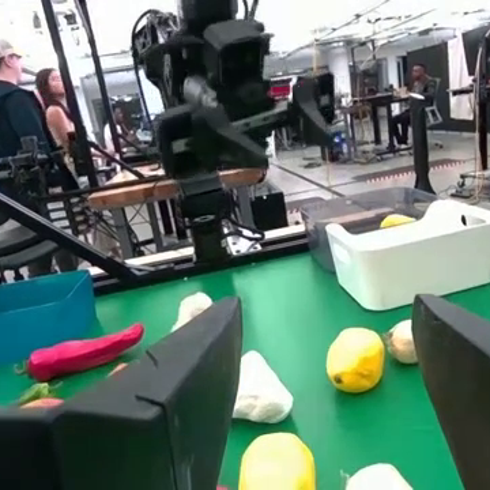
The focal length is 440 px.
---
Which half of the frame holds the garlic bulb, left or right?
right
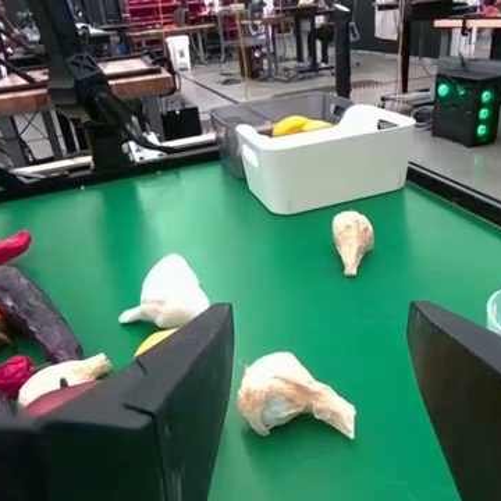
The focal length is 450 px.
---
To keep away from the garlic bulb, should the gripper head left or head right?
left
